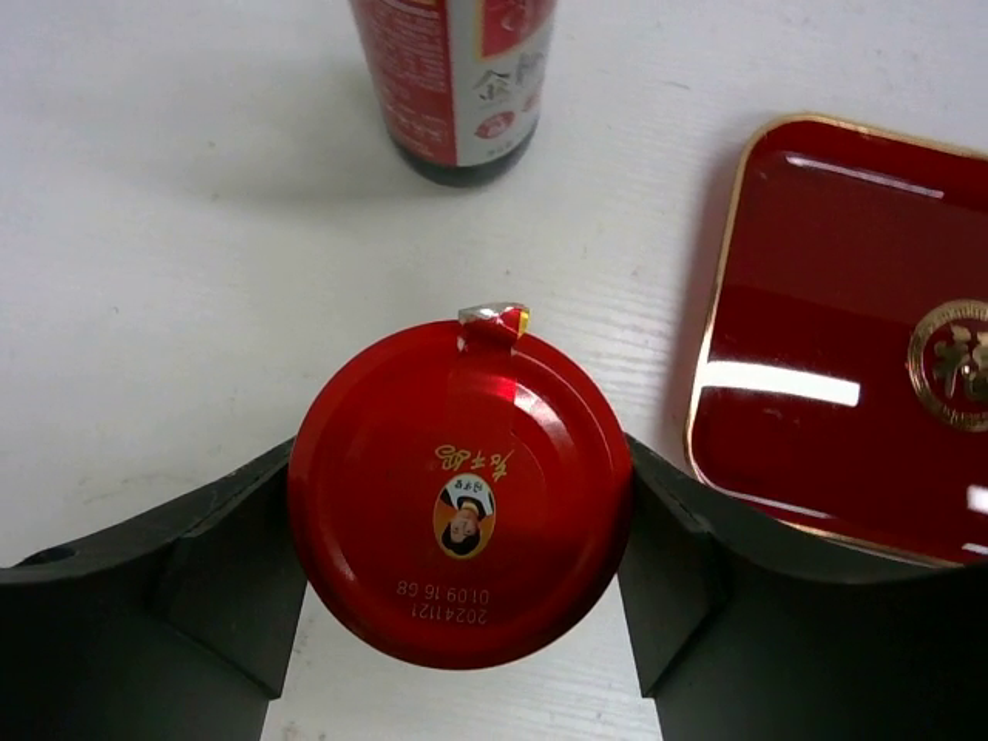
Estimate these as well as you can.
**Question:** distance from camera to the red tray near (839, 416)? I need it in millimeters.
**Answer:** Roughly 249 millimeters.

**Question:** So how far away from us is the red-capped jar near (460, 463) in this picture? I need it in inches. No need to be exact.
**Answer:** Roughly 4 inches.

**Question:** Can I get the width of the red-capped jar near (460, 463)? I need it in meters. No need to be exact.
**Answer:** Roughly 0.06 meters.

